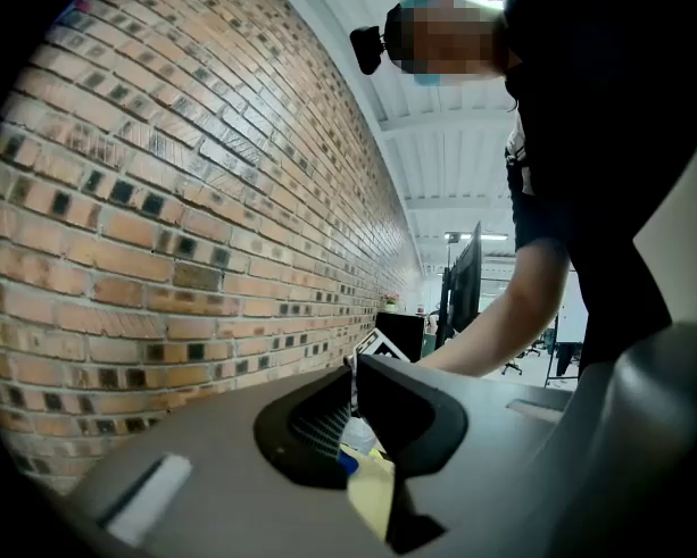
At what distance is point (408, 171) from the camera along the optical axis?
191.0 centimetres

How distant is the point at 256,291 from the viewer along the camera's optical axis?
1.589ft

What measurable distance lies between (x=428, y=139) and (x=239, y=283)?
83.14 inches

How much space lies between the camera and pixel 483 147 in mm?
1283

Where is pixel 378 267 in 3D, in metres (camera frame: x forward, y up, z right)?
(1.436, 0.097, 0.250)

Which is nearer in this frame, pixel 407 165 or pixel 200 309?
pixel 200 309

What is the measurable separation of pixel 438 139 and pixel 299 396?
7.310 ft

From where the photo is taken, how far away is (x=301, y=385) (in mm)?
76

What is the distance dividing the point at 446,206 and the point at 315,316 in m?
2.684

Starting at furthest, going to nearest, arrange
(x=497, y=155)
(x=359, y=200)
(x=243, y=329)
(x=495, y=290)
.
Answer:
(x=495, y=290)
(x=497, y=155)
(x=359, y=200)
(x=243, y=329)

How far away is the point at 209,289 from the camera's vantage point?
359 mm

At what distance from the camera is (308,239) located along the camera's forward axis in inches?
26.76

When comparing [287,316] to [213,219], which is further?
[287,316]

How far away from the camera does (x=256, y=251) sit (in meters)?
0.475

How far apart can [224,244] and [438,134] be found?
2087 mm

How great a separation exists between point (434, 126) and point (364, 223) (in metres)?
1.326

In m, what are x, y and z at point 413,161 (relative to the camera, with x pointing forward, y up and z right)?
(1.749, 1.423, 0.781)

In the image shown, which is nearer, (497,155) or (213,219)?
(213,219)

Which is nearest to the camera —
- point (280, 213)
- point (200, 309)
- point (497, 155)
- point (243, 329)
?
point (200, 309)

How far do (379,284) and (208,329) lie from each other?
1287 mm

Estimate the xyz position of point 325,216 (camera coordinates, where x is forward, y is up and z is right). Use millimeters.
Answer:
(762, 290, -107)

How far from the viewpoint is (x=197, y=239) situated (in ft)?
1.054

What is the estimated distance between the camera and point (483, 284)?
351.3 cm
